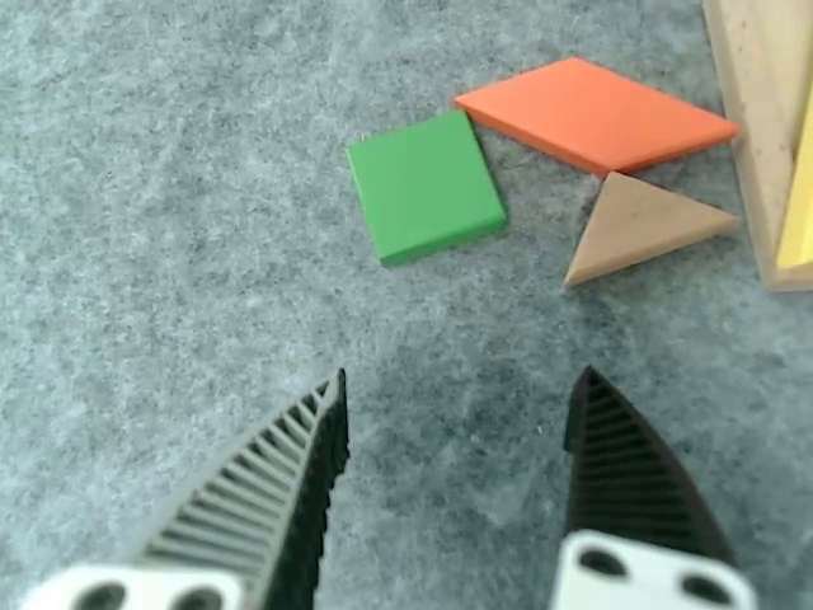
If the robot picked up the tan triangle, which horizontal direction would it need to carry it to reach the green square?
left
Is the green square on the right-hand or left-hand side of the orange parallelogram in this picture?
left
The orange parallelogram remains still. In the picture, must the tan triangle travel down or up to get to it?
up
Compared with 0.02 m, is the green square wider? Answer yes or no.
Yes
